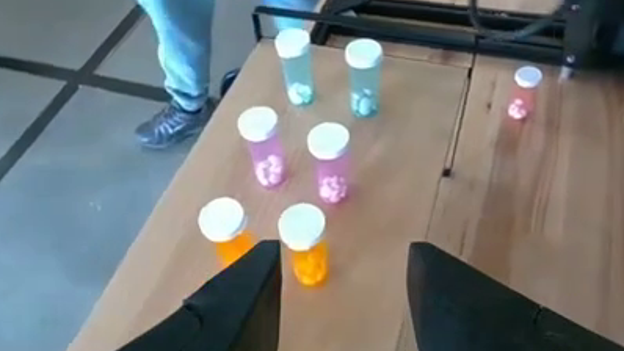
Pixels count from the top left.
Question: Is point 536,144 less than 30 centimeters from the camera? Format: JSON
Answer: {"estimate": false}

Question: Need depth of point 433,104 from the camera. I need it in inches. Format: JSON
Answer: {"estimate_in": 16.2}

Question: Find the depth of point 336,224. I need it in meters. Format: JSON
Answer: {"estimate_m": 0.352}

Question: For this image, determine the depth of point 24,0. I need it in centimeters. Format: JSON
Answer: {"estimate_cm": 239.3}

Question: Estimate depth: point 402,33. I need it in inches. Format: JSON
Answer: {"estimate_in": 26.7}

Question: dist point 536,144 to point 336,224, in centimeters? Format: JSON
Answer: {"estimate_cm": 31.8}

